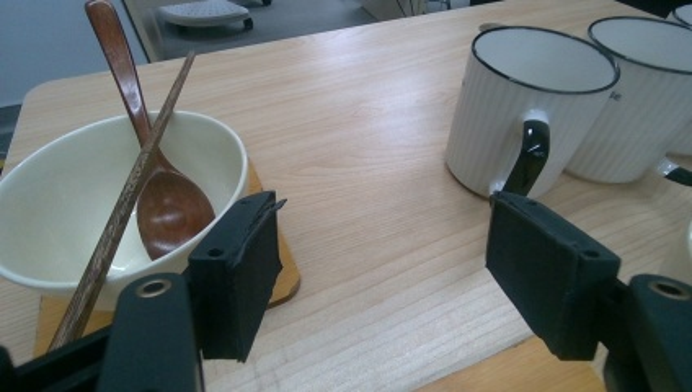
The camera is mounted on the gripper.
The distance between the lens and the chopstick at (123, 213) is 154 millimetres.
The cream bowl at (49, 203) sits 192 millimetres from the camera.
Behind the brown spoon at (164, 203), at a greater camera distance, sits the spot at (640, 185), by 79 millimetres.
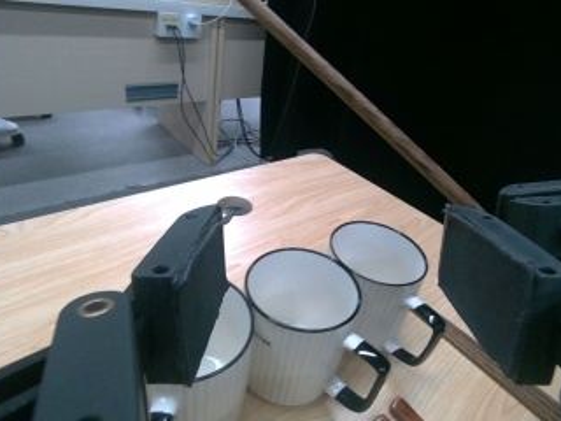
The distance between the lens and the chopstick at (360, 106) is 129 millimetres.
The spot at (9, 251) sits 401 millimetres from the camera.
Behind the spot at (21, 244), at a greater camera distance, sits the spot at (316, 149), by 1370 millimetres.
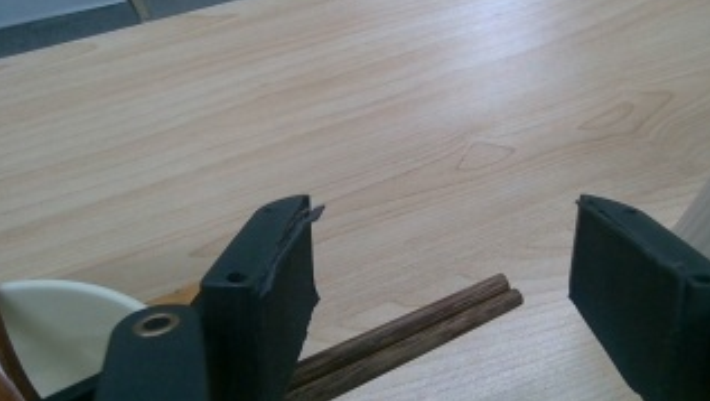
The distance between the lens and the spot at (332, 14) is 311 millimetres.
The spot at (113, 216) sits 230 millimetres from the camera.
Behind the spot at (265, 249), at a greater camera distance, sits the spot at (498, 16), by 216 millimetres.
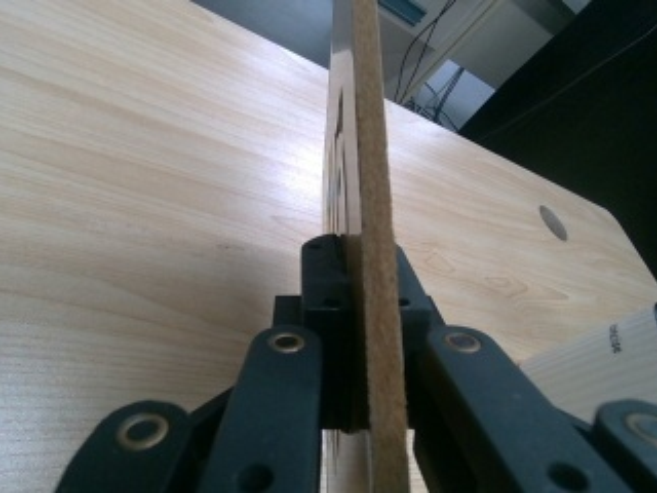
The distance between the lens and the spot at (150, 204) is 204 millimetres.
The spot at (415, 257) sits 316 millimetres from the camera.
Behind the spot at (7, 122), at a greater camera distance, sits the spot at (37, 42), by 32 millimetres.
